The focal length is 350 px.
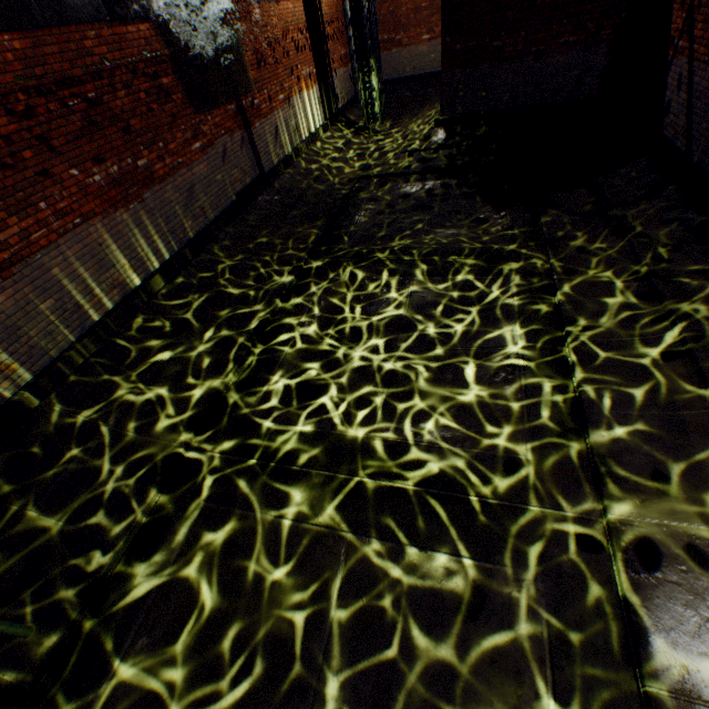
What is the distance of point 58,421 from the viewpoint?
500cm

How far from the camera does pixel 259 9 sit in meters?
9.85

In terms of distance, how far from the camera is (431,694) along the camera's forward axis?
2.95 m

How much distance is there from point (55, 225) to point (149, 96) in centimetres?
329

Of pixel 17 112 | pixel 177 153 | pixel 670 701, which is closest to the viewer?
pixel 670 701

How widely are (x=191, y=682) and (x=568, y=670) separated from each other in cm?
327

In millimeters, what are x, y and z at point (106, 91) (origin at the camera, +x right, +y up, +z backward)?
(-4150, 4410, -5941)

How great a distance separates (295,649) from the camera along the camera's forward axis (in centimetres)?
331

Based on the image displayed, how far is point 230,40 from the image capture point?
8797 mm

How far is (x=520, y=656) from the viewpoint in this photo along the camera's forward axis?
2.98 metres

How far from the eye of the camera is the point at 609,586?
3.12 m

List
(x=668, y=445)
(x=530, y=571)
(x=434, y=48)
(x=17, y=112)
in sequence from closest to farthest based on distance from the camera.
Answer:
1. (x=530, y=571)
2. (x=668, y=445)
3. (x=17, y=112)
4. (x=434, y=48)

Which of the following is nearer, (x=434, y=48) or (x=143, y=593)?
(x=143, y=593)

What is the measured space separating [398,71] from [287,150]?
12246 millimetres

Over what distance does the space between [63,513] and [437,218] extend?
918 cm

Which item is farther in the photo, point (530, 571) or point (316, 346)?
point (316, 346)

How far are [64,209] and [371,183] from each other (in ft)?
27.1

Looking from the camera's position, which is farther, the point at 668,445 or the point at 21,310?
the point at 21,310

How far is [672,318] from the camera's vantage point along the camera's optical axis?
470 cm

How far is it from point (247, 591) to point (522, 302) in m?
5.69

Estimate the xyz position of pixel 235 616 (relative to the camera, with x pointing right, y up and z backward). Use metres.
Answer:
(-1.20, -2.65, -3.58)

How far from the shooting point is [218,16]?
8.34 meters

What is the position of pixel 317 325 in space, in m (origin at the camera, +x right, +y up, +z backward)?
(-0.70, 0.55, -6.70)
